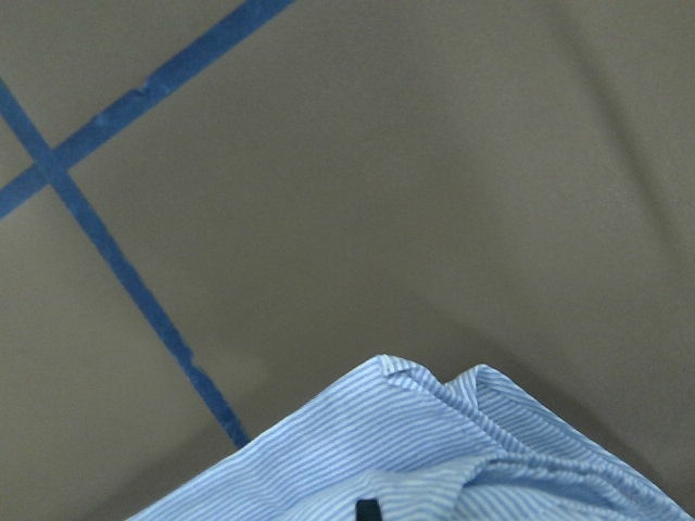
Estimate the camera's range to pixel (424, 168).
188mm.
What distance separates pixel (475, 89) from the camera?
178mm.
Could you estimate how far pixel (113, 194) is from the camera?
210mm.
